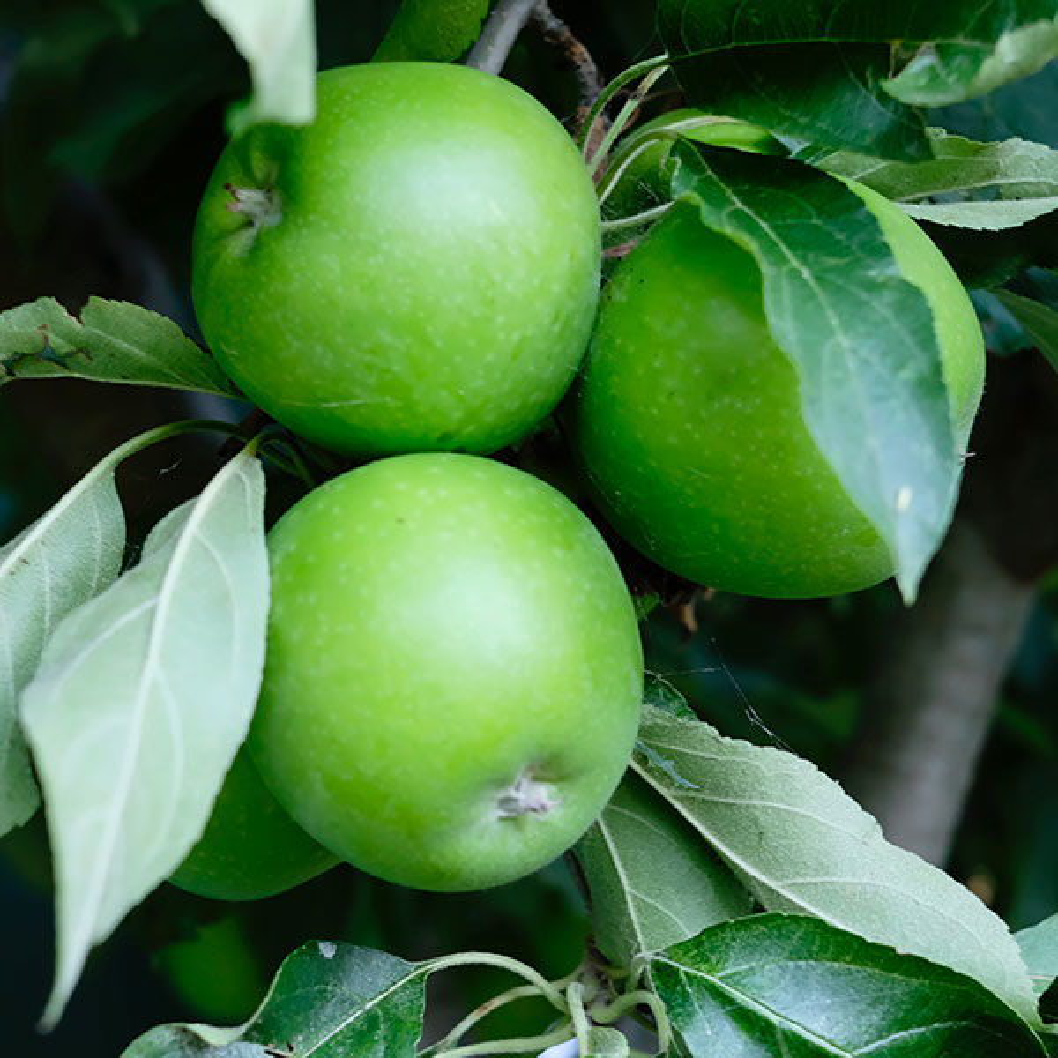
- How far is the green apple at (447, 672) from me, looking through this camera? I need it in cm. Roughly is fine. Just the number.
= 34
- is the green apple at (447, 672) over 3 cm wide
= yes
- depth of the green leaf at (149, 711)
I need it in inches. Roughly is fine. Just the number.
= 13
